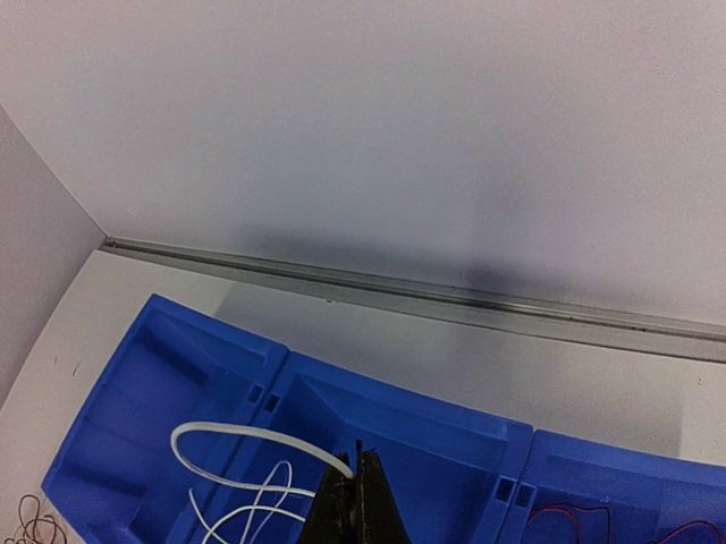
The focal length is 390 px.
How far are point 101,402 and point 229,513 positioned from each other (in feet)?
0.507

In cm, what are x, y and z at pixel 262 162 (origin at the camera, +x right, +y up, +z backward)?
(-8.3, 9.9, -33.6)

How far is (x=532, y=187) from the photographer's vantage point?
0.258 metres

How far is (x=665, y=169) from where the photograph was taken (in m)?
0.197

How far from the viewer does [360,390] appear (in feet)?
0.709

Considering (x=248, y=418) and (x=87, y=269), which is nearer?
(x=248, y=418)

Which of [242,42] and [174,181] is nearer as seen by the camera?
[242,42]

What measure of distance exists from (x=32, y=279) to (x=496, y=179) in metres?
0.676

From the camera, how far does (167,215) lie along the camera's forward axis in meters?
0.479

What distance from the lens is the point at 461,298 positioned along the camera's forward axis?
0.378 meters

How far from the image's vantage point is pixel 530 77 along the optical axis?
193mm

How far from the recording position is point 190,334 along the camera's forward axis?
313 millimetres

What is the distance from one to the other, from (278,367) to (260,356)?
2.1cm

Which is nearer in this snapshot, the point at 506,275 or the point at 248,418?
the point at 248,418

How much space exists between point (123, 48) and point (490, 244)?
370mm

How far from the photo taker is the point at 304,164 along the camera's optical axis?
321 millimetres

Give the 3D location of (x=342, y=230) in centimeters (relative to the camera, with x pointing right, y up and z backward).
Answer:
(-1.3, 4.1, -38.0)
